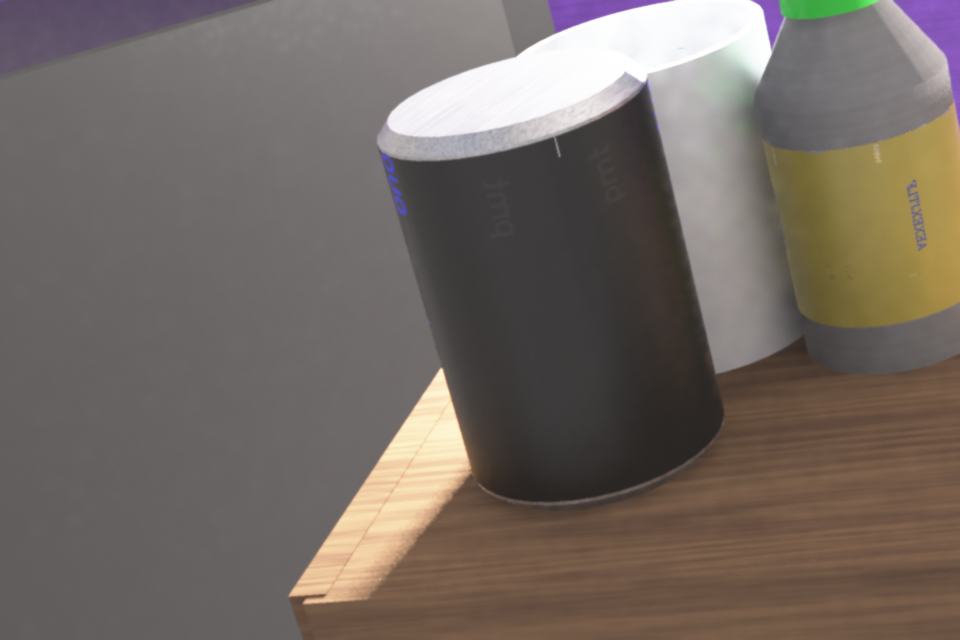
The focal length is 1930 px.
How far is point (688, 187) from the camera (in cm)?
56.0
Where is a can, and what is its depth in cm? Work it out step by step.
Pixel: (555, 277)
Opposite edges: (500, 62), (610, 503)
Apparent size = sqrt((610 - 500)^2 + (503 - 62)^2) = 455 px
Real size: about 12.6 cm
Distance from the camera = focal length * real size / apparent size = 1930 * 12.6 / 455 = 53.4 cm
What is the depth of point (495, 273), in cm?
49.6
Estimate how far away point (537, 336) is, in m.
0.500
